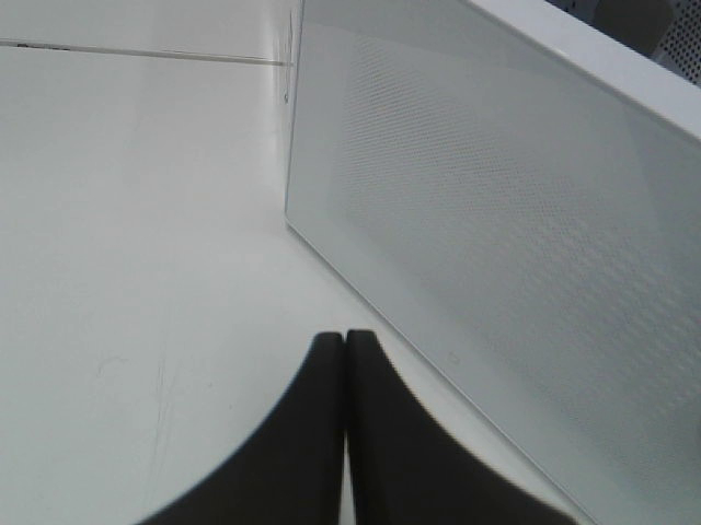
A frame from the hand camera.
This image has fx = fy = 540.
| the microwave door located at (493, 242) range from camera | 28cm |
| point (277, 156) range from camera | 50cm |
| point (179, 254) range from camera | 42cm |
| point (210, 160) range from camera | 49cm |
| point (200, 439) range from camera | 34cm |
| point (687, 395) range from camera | 23cm |
